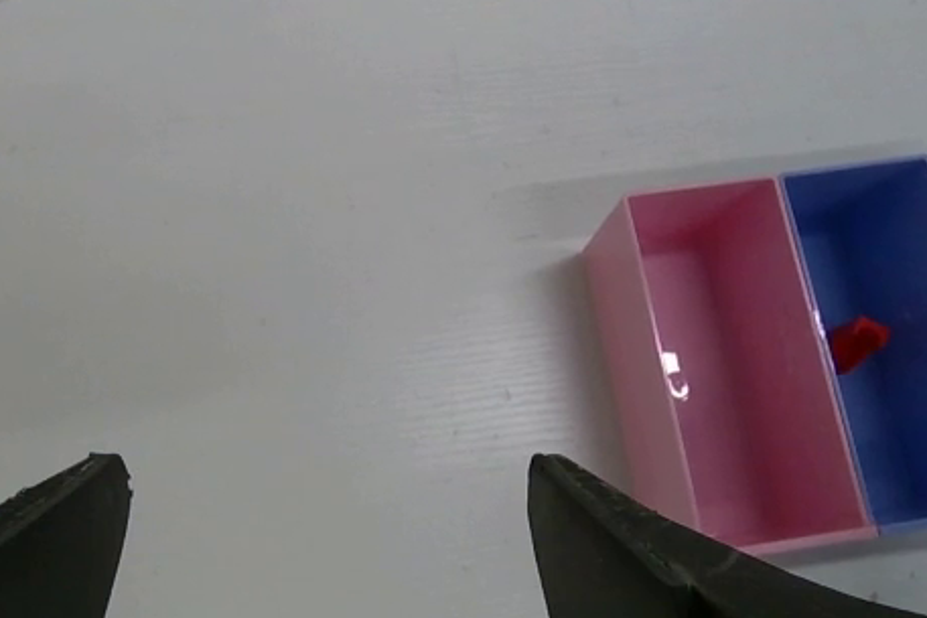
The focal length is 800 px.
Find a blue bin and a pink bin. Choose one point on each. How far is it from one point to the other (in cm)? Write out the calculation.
Blue bin: at (877, 232), depth ~ 40.0 cm
Pink bin: at (719, 359), depth ~ 41.4 cm
Difference in the image plane ~ 9.9 cm
Depth difference = 41.4 - 40.0 = 1.4 cm
Straight-line distance = sqrt(difference in the image plane**2 + depth difference**2) = sqrt(9.9**2 + 1.4**2) = 10.0 cm
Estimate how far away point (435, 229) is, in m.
0.432
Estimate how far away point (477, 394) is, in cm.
41.3
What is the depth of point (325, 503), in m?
0.401
